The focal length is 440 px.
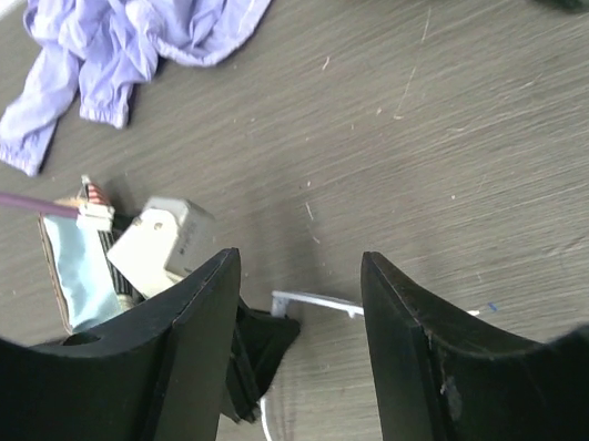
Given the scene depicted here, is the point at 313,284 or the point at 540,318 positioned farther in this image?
the point at 313,284

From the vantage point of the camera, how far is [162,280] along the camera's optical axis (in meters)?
0.242

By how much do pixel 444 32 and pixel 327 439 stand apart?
345mm

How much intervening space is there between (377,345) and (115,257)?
0.599ft

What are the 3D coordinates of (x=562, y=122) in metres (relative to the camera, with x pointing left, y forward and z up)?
(-0.191, 0.301, 0.070)

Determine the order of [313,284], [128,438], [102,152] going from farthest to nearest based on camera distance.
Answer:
[102,152] > [313,284] > [128,438]

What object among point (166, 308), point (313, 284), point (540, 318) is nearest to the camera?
point (166, 308)

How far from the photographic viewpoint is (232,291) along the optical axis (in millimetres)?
137

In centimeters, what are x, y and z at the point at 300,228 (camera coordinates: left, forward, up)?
(-0.5, 38.8, -0.7)

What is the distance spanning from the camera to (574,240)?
29.2 centimetres

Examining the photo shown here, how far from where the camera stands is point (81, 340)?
7.4cm

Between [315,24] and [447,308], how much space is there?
368 millimetres

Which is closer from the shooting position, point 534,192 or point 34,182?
point 534,192

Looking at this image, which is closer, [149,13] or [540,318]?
[540,318]

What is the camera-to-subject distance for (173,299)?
0.100 metres

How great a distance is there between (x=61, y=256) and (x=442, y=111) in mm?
407

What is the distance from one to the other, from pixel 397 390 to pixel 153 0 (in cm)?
44.1

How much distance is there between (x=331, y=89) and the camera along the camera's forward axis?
387 mm

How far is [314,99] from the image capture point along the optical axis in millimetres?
394

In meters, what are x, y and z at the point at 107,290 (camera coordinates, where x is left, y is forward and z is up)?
(0.195, 0.458, -0.073)

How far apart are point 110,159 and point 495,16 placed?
16.57 inches

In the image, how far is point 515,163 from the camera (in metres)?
0.313

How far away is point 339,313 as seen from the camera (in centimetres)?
36.4
